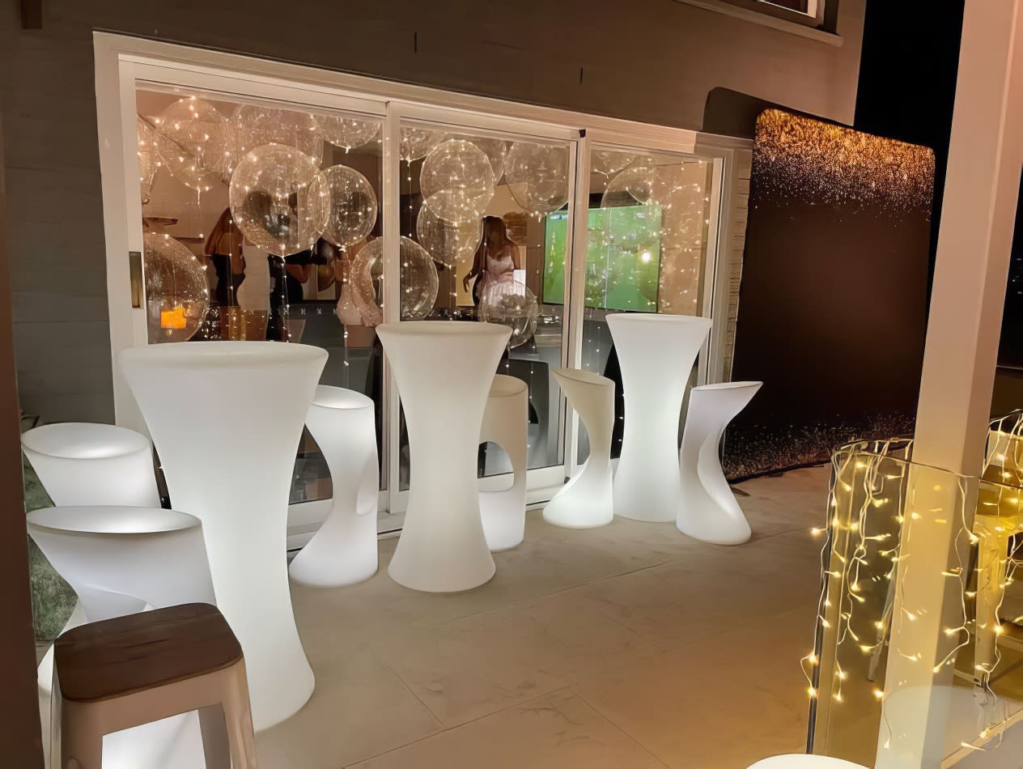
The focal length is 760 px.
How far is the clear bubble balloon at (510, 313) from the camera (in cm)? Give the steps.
Endpoints: (513, 278), (513, 348)
True size ~ 34.7 cm
Size in pixels = 348 - 278 = 70 px
Depth = focal length * true size / size in pixels = 760 * 34.7 / 70 = 376.7 cm
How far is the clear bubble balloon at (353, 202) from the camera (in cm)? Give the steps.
Endpoints: (345, 165), (345, 250)
True size ~ 34.9 cm
Size in pixels = 250 - 165 = 85 px
Depth = focal length * true size / size in pixels = 760 * 34.9 / 85 = 312.0 cm
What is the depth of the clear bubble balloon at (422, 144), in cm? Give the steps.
Endpoints: (400, 136), (444, 136)
True size ~ 19.1 cm
Size in pixels = 444 - 400 = 44 px
Depth = focal length * true size / size in pixels = 760 * 19.1 / 44 = 329.9 cm
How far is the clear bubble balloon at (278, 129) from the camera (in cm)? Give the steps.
Endpoints: (233, 130), (322, 137)
True size ~ 35.0 cm
Size in pixels = sqrt((322 - 233)**2 + (137 - 130)**2) = 89 px
Depth = focal length * true size / size in pixels = 760 * 35.0 / 89 = 298.9 cm
